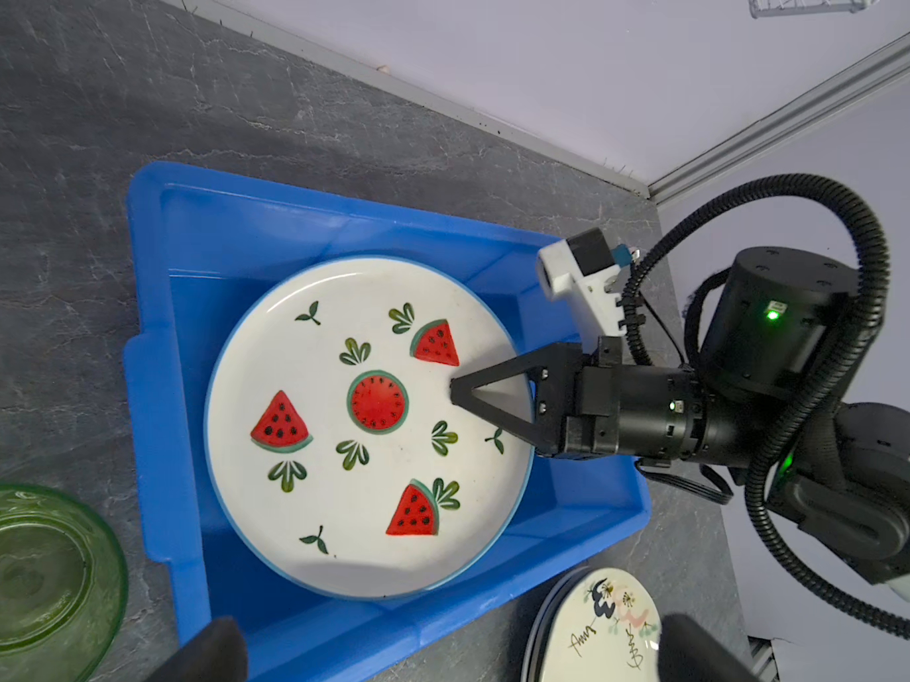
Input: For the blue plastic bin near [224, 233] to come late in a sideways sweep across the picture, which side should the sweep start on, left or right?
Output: Right.
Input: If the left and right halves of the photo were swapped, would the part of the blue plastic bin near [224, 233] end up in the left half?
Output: No.
